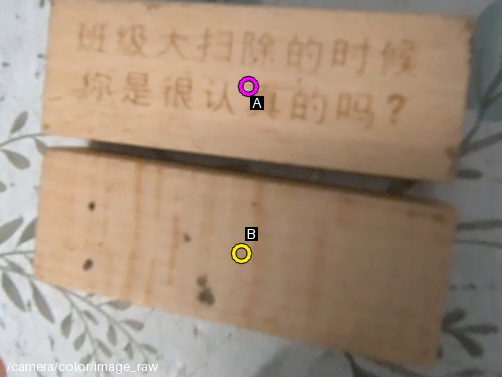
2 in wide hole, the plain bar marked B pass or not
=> Yes.
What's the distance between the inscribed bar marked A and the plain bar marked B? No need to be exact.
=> 1 in.
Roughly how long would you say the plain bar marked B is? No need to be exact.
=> 3 in.
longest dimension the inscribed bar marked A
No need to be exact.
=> 3 in.
